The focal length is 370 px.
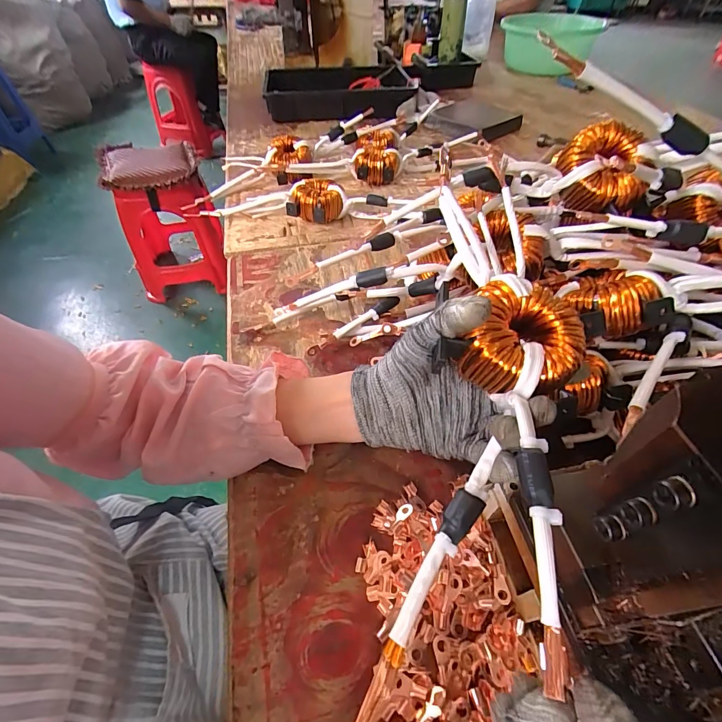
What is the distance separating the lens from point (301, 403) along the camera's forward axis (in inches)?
11.54

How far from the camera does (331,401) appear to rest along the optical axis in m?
0.29

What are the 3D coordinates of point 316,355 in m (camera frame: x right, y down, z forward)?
(-0.051, -0.007, 0.423)

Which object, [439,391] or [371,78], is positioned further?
[371,78]

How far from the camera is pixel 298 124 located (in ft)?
2.87

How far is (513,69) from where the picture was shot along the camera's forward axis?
3.731 ft

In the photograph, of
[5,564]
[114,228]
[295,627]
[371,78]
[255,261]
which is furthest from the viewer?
[114,228]

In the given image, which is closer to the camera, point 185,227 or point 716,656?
point 716,656

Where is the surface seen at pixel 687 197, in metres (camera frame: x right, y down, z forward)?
(0.300, -0.149, 0.338)

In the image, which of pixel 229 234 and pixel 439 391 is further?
pixel 229 234

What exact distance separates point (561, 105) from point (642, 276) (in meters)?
0.96

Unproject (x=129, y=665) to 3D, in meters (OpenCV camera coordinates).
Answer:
(-0.177, 0.232, 0.281)

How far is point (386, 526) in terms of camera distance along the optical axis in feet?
0.98

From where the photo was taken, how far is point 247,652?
24.8 cm

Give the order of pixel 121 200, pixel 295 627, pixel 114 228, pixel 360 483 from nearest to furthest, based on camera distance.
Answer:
pixel 295 627 → pixel 360 483 → pixel 121 200 → pixel 114 228

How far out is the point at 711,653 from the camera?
174 millimetres

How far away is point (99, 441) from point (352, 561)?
211 millimetres

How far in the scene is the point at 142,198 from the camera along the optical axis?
123.5cm

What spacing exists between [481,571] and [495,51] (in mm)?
1571

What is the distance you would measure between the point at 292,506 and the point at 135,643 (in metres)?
0.16

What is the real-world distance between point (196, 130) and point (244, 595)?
2680 mm

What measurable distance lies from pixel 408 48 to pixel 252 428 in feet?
3.85

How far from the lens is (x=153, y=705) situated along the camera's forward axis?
27.7 cm
